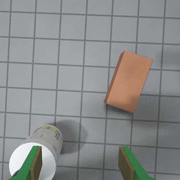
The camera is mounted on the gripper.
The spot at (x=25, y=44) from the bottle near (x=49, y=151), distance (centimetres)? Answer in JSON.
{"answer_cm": 23.4}

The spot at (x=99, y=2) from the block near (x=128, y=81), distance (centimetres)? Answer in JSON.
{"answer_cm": 18.3}

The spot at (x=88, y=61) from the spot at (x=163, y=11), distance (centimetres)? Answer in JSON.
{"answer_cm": 19.2}

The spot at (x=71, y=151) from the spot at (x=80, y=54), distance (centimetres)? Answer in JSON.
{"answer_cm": 21.5}

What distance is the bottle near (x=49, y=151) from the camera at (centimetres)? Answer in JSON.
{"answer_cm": 22.2}

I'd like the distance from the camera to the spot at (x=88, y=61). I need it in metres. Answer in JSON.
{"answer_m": 0.342}

